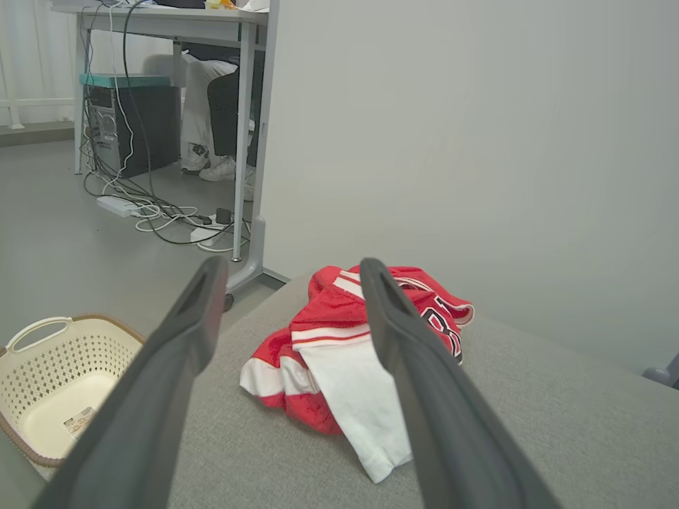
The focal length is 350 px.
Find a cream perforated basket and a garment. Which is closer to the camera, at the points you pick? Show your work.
Cream perforated basket: pixel (47, 379), depth ≈ 68.8 cm
Garment: pixel (315, 375), depth ≈ 29.0 cm
Comparison: 29.0 < 68.8
Closer: garment
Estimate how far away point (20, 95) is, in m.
2.290
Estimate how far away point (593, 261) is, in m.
0.647
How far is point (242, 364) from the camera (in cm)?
37.4
